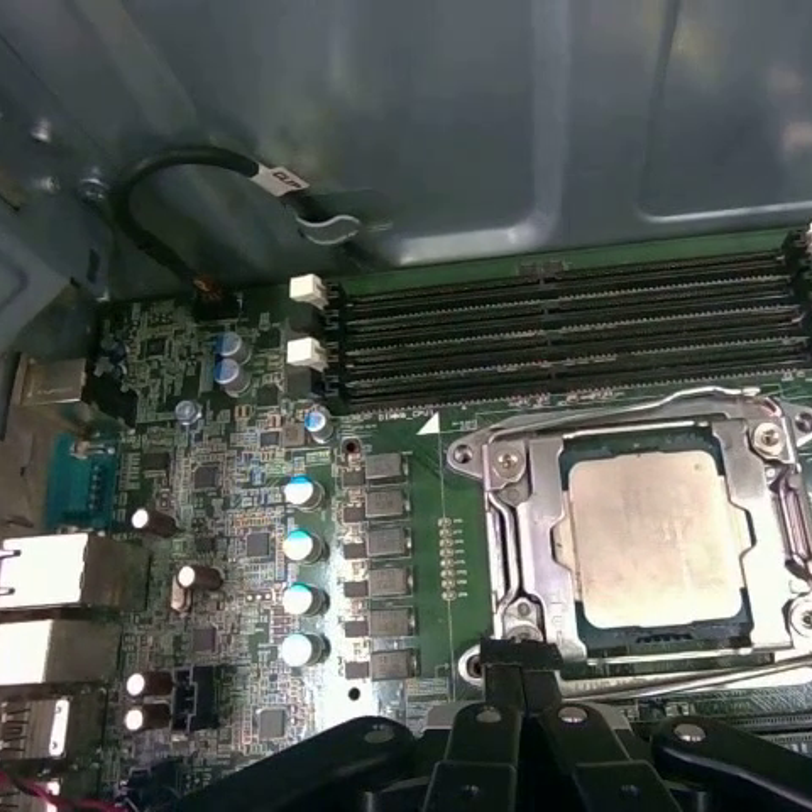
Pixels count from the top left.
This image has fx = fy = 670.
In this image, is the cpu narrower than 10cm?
Yes

